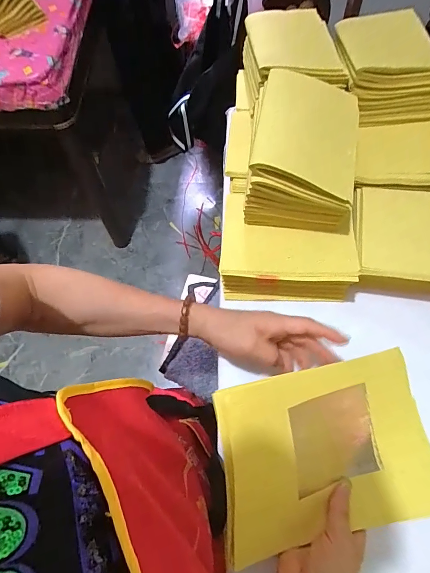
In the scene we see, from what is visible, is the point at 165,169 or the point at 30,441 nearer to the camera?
the point at 30,441

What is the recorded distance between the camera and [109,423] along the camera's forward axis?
204mm

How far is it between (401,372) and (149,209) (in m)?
1.455

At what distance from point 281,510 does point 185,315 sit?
0.654ft

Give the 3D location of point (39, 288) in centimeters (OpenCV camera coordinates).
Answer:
(-17.2, 0.2, 33.0)

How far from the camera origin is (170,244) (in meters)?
1.560

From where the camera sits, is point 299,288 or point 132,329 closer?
point 132,329

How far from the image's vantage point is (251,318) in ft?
1.113

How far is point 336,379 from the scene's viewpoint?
34.4 centimetres

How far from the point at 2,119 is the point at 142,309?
0.871 meters

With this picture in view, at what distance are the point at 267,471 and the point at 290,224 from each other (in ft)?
0.900

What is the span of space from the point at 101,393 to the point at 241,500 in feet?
0.562

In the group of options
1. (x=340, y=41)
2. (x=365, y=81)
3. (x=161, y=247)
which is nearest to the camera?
(x=365, y=81)

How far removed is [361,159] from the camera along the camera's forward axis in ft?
1.667

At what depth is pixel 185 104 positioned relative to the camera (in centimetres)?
112.1

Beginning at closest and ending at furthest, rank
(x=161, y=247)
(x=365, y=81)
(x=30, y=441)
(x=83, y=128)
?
(x=30, y=441), (x=365, y=81), (x=161, y=247), (x=83, y=128)

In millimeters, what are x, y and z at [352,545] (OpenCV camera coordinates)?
(126, 236, 308)

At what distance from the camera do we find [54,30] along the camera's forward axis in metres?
0.849

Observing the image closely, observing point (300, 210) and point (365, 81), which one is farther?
point (365, 81)

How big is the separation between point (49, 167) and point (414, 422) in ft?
5.889

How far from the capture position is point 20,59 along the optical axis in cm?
82.1

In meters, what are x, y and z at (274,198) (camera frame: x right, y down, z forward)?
(0.066, -0.099, 0.378)

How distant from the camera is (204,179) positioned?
5.653 ft
